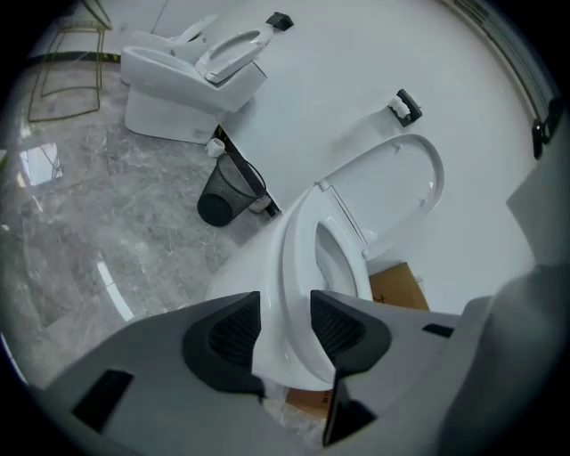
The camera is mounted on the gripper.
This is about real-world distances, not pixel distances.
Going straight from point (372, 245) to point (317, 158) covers 55.6 cm.
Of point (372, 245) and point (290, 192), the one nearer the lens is point (372, 245).
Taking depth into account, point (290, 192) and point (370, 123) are 62.6 cm apart.
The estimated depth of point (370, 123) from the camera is 54.4 cm.
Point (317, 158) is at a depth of 72.5 cm.
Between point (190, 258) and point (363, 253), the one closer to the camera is point (190, 258).
